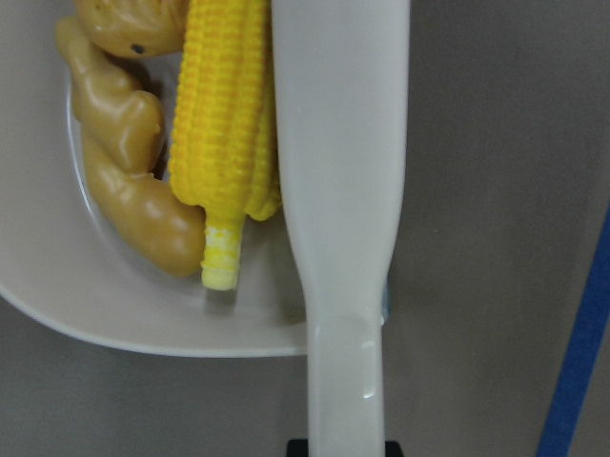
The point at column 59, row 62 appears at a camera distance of 20.5 centimetres.
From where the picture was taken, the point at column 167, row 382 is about 23.5 centimetres away.
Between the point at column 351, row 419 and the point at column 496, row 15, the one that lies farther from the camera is the point at column 496, row 15.
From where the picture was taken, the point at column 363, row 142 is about 11.6 centimetres away.
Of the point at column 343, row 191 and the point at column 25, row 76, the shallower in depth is the point at column 343, row 191.
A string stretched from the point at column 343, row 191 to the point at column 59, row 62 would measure 16.6 centimetres.
